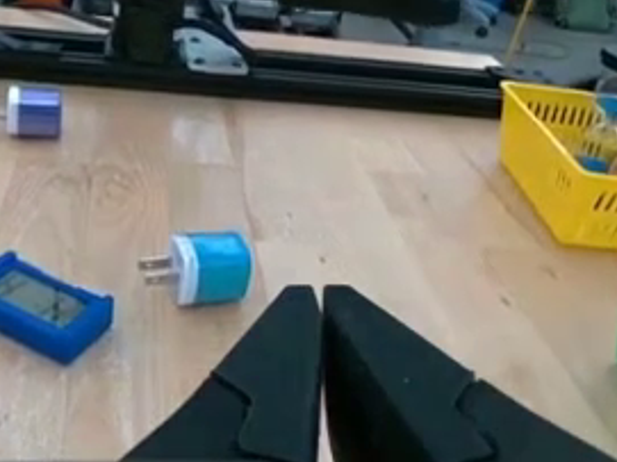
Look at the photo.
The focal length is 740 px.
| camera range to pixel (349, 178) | 51.1cm |
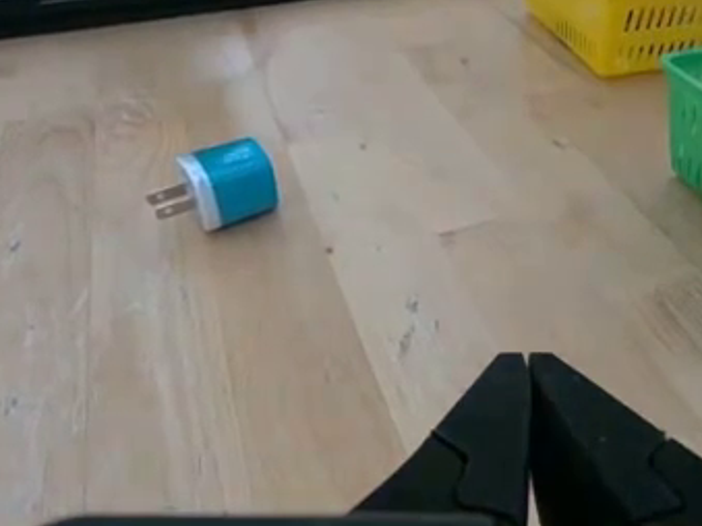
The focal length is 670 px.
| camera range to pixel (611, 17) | 36.0cm |
